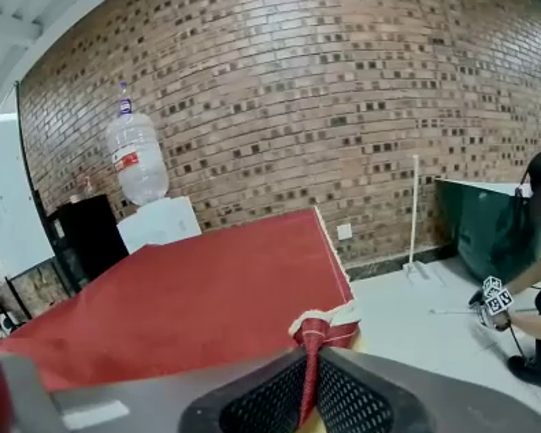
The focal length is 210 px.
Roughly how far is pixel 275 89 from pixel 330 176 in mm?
572

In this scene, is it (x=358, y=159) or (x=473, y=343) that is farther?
(x=358, y=159)

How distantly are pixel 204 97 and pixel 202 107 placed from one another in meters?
0.056

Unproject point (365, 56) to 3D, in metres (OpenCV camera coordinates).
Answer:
(0.480, -0.929, 0.971)

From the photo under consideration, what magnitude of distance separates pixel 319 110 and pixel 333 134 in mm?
156

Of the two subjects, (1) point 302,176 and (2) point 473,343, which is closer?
(2) point 473,343

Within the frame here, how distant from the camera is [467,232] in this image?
2.750ft

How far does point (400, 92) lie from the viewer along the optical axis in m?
0.993

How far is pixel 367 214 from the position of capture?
1.210m

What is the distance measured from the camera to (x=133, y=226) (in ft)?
3.169

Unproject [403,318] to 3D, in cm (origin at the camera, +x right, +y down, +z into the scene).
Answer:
(70.5, 54.6, 88.1)

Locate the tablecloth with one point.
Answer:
(307, 392)

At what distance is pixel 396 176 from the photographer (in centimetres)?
112.5

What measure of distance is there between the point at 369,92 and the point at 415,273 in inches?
45.12

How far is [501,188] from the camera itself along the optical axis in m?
0.905

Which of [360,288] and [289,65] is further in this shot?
[360,288]

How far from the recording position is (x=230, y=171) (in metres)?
1.237

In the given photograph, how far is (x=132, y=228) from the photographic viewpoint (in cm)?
96.8
